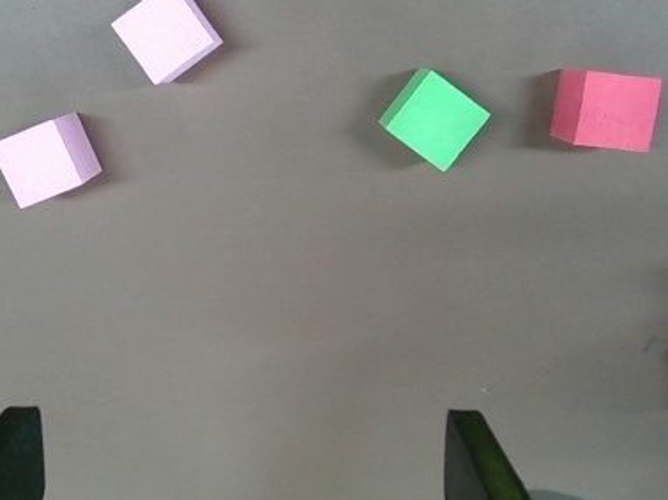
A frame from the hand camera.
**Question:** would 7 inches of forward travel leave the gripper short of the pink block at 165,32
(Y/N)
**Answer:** Y

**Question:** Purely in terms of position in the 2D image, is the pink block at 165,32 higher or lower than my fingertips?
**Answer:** higher

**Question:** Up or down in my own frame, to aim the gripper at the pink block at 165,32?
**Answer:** up

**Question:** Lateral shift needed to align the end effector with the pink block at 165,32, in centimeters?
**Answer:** left 8.8

